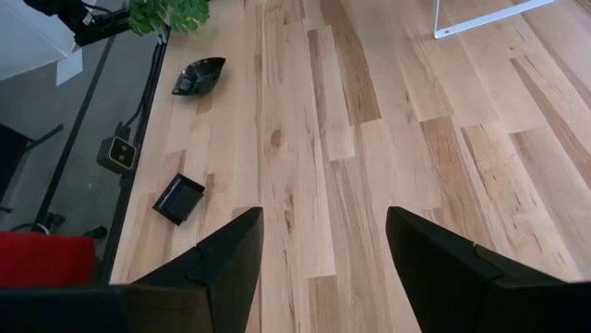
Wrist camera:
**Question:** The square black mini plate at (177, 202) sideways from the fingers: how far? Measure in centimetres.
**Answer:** 18.7 cm to the left

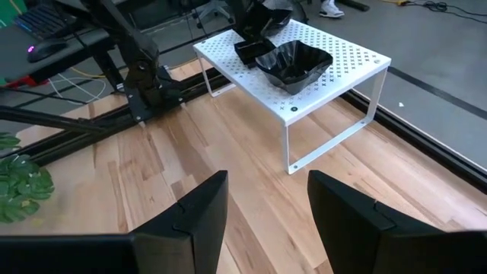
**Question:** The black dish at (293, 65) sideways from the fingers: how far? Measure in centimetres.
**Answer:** 6.1 cm to the right

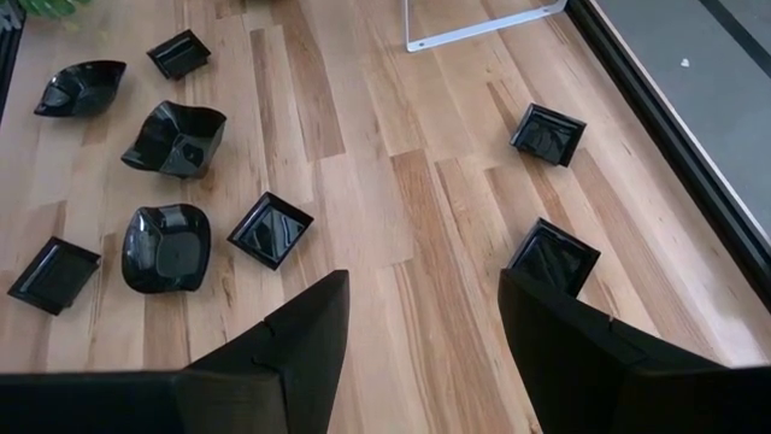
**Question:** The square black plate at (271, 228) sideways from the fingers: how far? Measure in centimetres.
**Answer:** 13.0 cm to the left

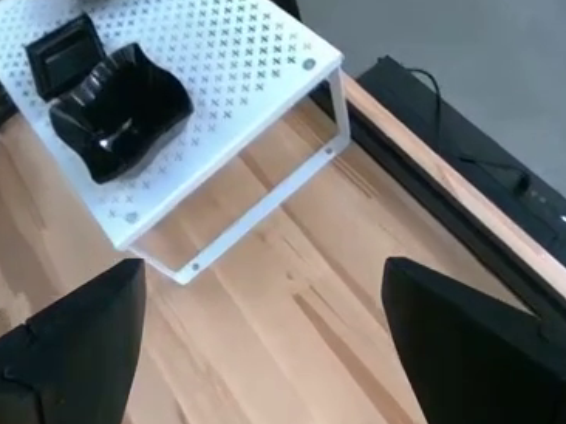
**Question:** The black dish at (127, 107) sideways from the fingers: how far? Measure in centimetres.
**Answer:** 8.7 cm to the left

